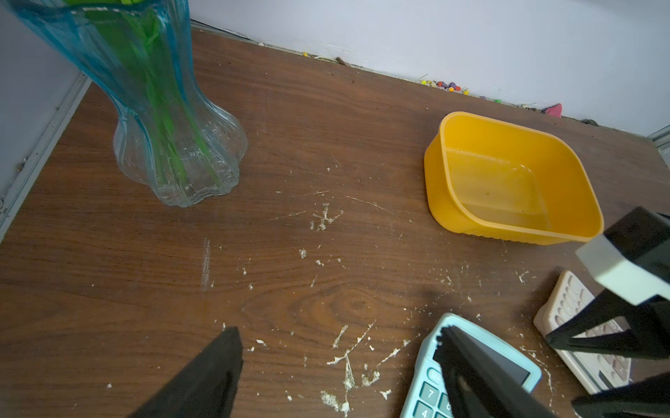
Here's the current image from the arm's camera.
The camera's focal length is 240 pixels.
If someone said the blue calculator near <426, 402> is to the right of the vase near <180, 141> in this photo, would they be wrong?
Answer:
No.
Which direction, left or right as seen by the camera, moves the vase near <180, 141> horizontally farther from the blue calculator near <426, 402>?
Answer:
Left.
